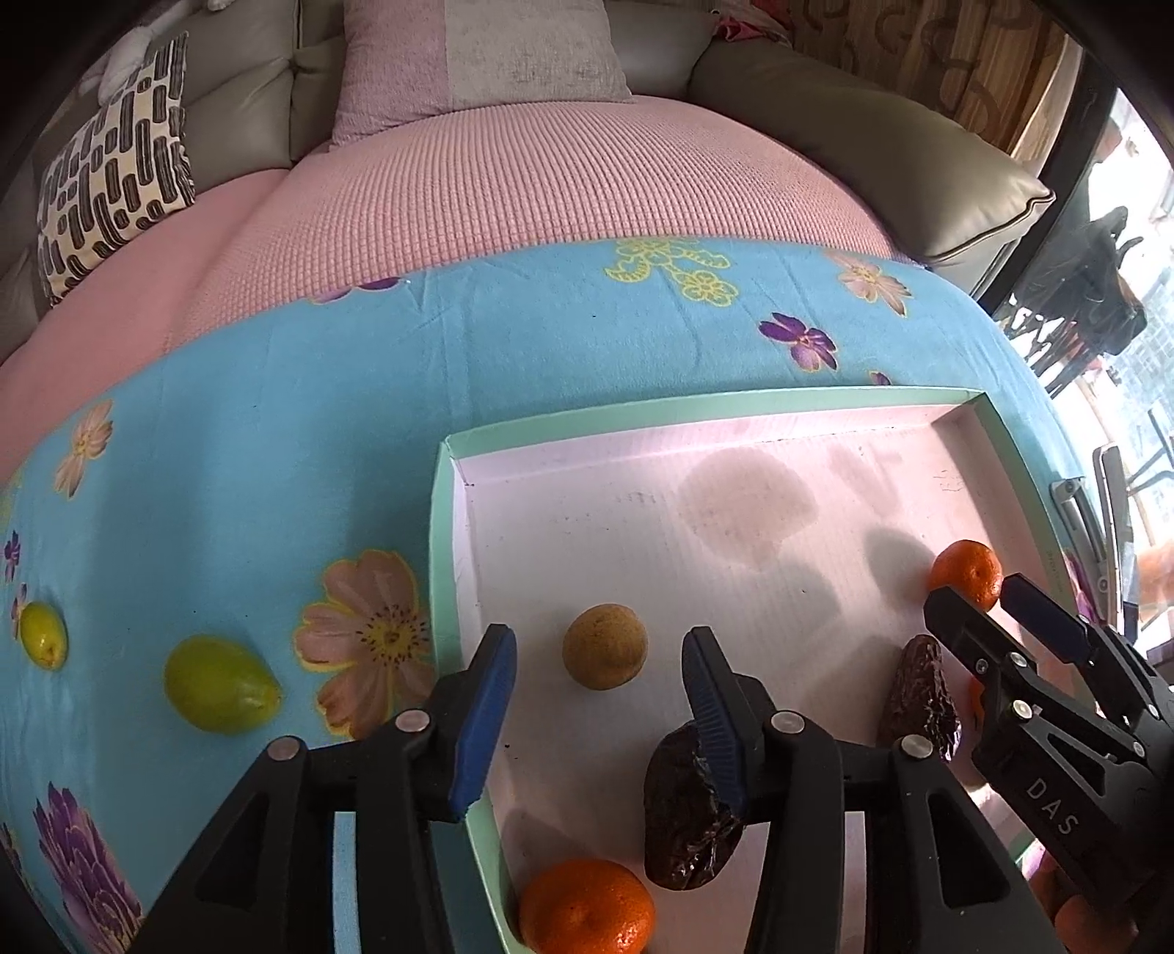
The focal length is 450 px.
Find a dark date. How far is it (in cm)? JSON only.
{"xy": [690, 808], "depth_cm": 10.1}
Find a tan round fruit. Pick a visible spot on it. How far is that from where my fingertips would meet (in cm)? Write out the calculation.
Where the fingertips would meet: at (594, 634), depth ≈ 13.1 cm
Tan round fruit: at (604, 646), depth ≈ 12.7 cm
Ahead = object depth - fingertip depth = 12.7 - 13.1 = -0.4 cm
Right of the fingertips ≈ 0.3 cm
Down from the fingertips ≈ 0.3 cm
Straight-line distance = √(ahead² + right² + down²) = √((-0.4)² + 0.3² + 0.3²) = 0.6 cm
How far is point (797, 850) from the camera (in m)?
0.05
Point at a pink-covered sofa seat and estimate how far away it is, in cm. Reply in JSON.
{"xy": [514, 191], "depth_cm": 27.8}
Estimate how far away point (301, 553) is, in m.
0.15
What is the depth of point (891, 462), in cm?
19.0
